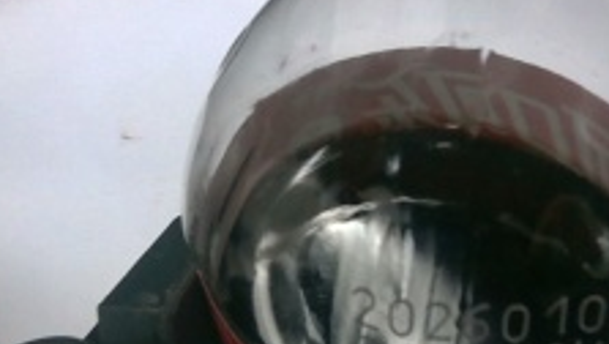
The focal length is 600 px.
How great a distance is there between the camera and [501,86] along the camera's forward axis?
63mm

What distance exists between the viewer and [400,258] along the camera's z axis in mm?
60

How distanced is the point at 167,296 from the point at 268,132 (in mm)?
23

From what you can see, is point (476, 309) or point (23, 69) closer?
point (476, 309)

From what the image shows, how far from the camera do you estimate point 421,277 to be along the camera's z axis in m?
0.059

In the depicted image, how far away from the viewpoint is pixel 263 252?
0.066 m

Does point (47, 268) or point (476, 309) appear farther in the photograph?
point (47, 268)

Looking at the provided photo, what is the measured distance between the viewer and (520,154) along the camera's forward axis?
0.062 metres

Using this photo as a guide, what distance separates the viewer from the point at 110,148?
0.983 feet

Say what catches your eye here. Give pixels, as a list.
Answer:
- clear cola bottle [449, 189]

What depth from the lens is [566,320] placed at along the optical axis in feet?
0.190

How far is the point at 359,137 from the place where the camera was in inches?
2.55

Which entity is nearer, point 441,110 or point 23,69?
point 441,110

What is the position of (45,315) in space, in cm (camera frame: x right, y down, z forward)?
(-9.8, 5.5, 23.5)

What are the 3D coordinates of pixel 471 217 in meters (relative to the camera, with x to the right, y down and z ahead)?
(0.017, 0.005, 0.060)

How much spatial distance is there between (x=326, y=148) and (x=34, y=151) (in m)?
0.274

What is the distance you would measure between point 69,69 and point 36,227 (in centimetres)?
11.8
